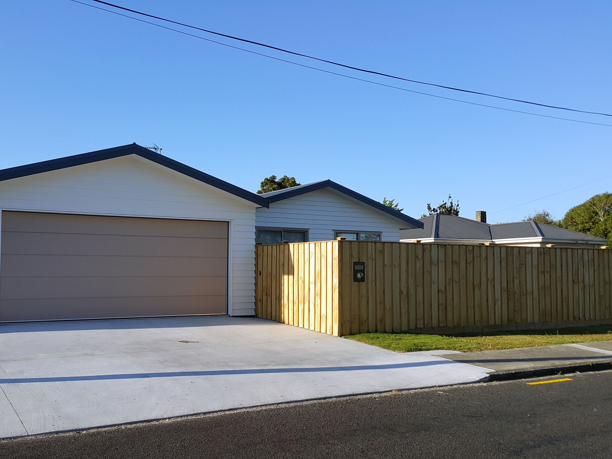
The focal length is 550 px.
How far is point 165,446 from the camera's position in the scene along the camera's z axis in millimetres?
5162

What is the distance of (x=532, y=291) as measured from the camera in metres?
14.6

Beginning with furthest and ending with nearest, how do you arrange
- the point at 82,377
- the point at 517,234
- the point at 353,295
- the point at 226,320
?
1. the point at 517,234
2. the point at 226,320
3. the point at 353,295
4. the point at 82,377

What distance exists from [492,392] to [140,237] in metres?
9.34

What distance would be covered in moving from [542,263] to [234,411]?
11.0 m

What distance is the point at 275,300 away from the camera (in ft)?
47.0

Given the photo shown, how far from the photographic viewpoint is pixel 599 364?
385 inches

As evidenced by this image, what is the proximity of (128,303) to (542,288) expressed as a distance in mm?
10751

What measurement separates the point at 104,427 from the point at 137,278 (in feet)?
27.3

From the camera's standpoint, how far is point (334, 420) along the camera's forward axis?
614 centimetres

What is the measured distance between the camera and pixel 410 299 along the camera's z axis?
1262cm

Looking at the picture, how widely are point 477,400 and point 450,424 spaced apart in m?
1.24

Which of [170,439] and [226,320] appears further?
[226,320]

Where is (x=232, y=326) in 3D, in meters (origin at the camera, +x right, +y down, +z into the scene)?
(-1.76, 2.31, 13.05)

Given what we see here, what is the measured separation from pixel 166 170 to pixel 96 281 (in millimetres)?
3214

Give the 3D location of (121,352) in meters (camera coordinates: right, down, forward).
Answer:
(-3.23, 2.15, 9.56)

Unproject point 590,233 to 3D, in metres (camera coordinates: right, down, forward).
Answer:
(24.36, 0.31, 47.97)

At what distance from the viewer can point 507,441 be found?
5531mm

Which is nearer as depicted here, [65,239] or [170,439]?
[170,439]

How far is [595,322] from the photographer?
15.8m

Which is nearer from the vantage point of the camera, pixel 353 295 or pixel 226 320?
pixel 353 295

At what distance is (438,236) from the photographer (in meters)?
26.6

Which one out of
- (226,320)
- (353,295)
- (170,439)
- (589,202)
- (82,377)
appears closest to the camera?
(170,439)
